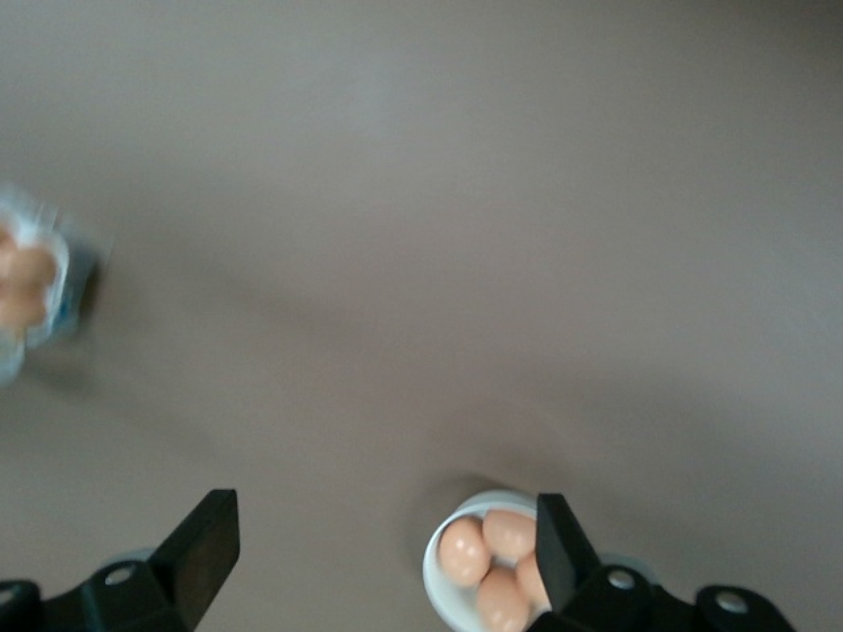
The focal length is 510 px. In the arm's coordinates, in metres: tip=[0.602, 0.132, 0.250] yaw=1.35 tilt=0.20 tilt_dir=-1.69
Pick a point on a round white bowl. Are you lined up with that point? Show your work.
Round white bowl: pixel (435, 587)
Spot straight below the gripper: (470, 350)
Error right in the picture: about -0.023 m
Error up in the picture: about -0.184 m
Picture right, in the arm's axes = (cos(yaw), sin(yaw)) = (cos(1.35), sin(1.35)) = (0.219, 0.976)
Picture up, in the arm's axes = (-sin(yaw), cos(yaw)) = (-0.976, 0.219)
Move = error right * picture right + error up * picture up = -0.023 * (0.219, 0.976) + (-0.184) * (-0.976, 0.219) = (0.175, -0.063) m
New position = tip + move = (0.602, 0.132) + (0.175, -0.063) = (0.777, 0.069) m
Length of the move = sqrt(0.175^2 + (-0.063)^2) = 0.186 m
Lined up (within 0.02 m)? 0.186 >= 0.02, so no
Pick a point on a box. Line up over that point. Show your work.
Box: pixel (27, 283)
Spot straight below the gripper: (470, 350)
Error right in the picture: about -0.367 m
Error up in the picture: about 0.057 m
Picture right, in the arm's axes = (cos(yaw), sin(yaw)) = (cos(1.35), sin(1.35)) = (0.219, 0.976)
Picture up, in the arm's axes = (-sin(yaw), cos(yaw)) = (-0.976, 0.219)
Move = error right * picture right + error up * picture up = -0.367 * (0.219, 0.976) + 0.057 * (-0.976, 0.219) = (-0.136, -0.346) m
New position = tip + move = (0.602, 0.132) + (-0.136, -0.346) = (0.466, -0.214) m
Length of the move = sqrt((-0.136)^2 + (-0.346)^2) = 0.372 m
Lined up to begin with (within 0.02 m)? 0.372 >= 0.02, so no
